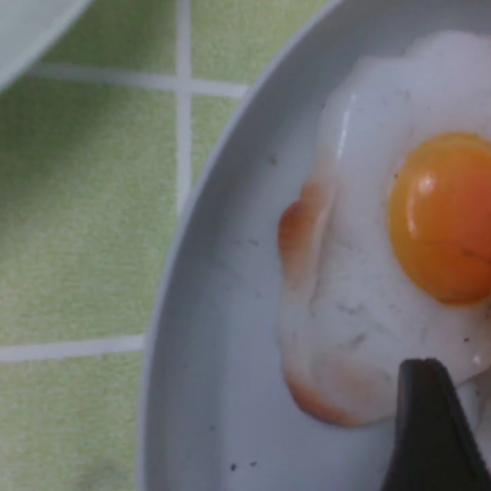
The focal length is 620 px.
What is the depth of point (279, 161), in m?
0.123
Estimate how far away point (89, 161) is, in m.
0.114
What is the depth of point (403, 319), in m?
0.141
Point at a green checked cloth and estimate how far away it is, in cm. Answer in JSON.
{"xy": [6, 232], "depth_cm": 10.8}
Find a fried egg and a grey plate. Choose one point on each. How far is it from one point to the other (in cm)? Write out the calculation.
Fried egg: at (388, 247), depth ≈ 13.8 cm
Grey plate: at (224, 421), depth ≈ 12.1 cm
Offset across the image ≈ 4.9 cm
Depth offset = 13.8 − 12.1 = 1.7 cm
Distance = √(offset across the image² + depth offset²) = √(4.9² + 1.7²) = 5.2 cm
